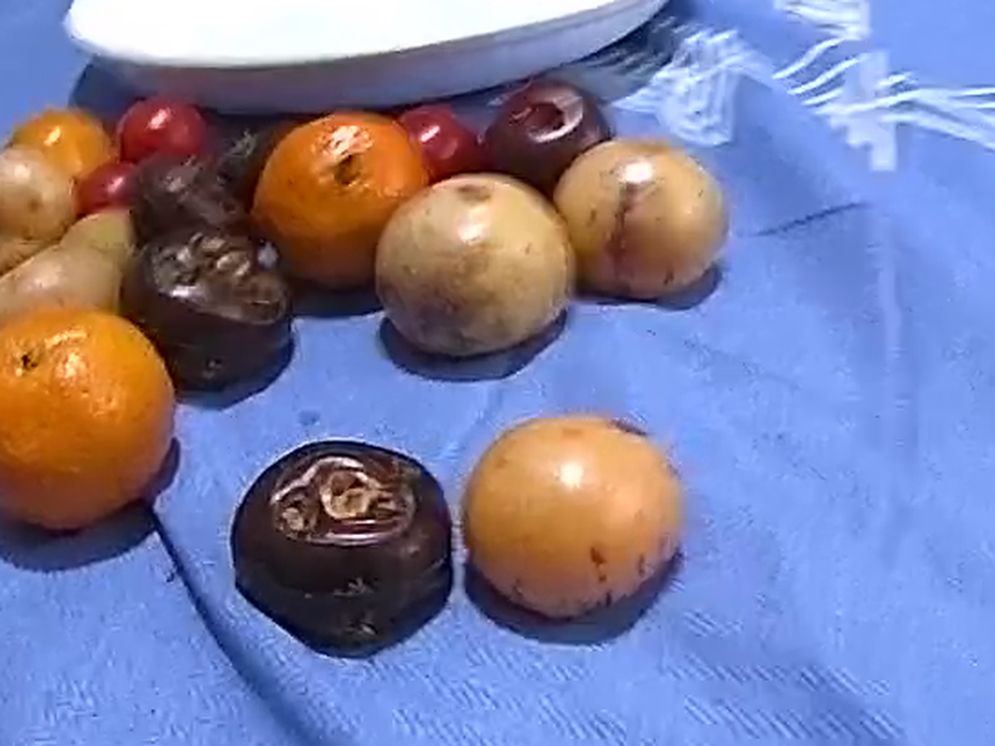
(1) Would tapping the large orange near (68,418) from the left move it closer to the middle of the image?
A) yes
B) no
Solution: A)
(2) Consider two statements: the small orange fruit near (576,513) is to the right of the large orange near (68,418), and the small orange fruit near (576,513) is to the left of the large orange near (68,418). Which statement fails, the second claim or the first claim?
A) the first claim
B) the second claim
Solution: B)
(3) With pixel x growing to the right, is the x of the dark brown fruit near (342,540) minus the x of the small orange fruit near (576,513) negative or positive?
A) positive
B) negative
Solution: B)
